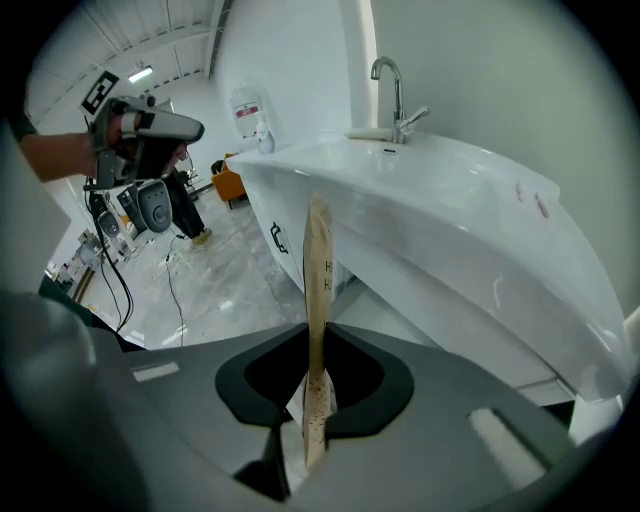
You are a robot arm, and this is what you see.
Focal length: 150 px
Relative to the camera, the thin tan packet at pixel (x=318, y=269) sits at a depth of 4.1 inches.
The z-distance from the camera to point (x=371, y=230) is 5.3 inches.
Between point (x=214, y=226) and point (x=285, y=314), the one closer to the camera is point (x=285, y=314).
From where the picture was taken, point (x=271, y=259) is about 45.1 inches away.
